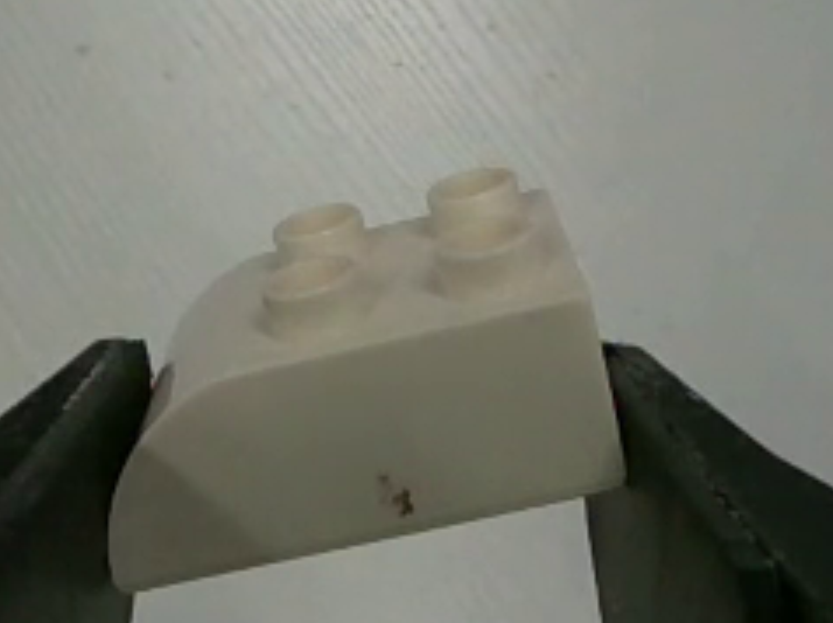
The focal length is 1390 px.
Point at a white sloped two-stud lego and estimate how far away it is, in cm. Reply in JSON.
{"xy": [379, 379], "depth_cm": 11.9}
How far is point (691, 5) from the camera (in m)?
0.33
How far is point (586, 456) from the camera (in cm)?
12.1
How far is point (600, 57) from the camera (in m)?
0.32
